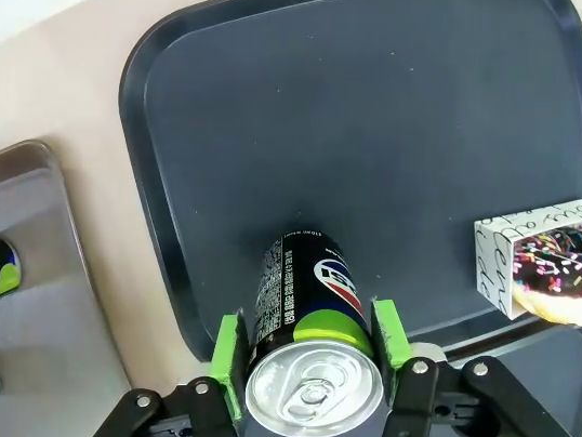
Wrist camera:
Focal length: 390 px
> What's the distance from my viewpoint to the spot at <111, 70>, in mm?
About 237 mm.
> How much distance separates the camera from the spot at <477, 299>, in mm?
The depth is 260 mm.
> Checking: how far is the spot at <325, 238> from my camera right now, in mm?
Roughly 226 mm from the viewpoint.
